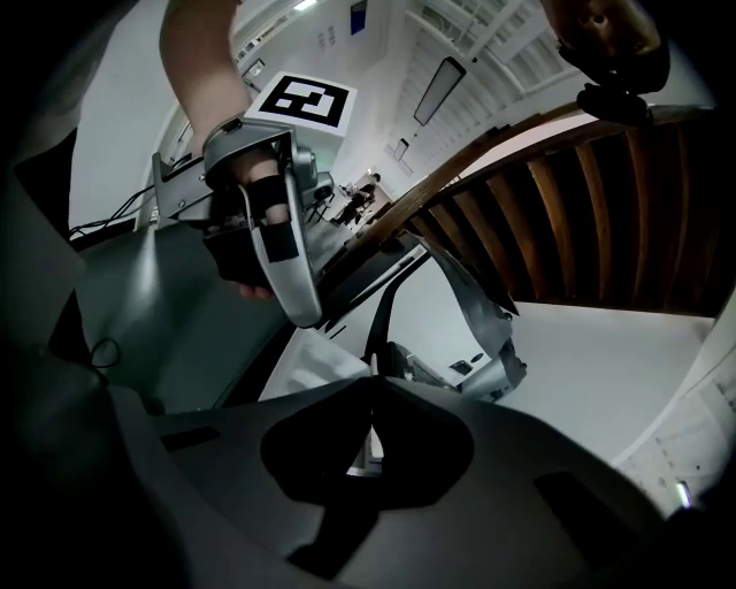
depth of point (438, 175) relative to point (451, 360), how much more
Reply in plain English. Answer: Along the optical axis, point (438, 175) is offset behind point (451, 360) by 72.8 cm.
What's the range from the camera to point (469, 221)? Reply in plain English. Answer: Point (469, 221) is at a depth of 116.3 cm.
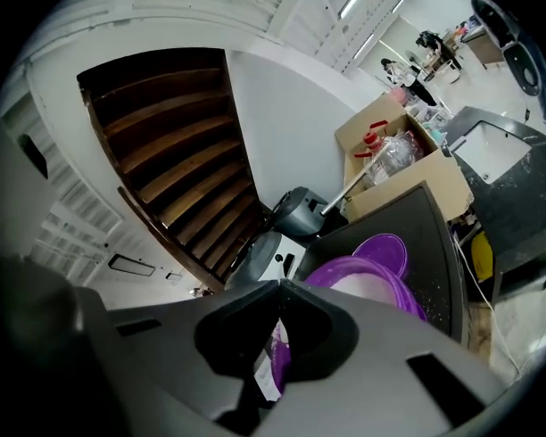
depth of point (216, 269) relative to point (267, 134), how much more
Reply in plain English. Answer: Along the optical axis, point (216, 269) is offset behind point (267, 134) by 50.6 cm.
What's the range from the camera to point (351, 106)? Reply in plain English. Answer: Point (351, 106) is at a depth of 79.9 cm.
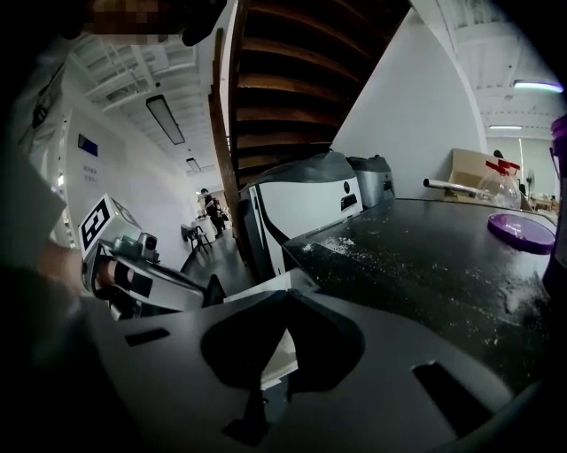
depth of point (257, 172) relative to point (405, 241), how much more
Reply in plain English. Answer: Along the optical axis, point (257, 172) is offset behind point (405, 241) by 147.4 cm.
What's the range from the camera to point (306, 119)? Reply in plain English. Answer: Point (306, 119) is at a depth of 113.6 cm.
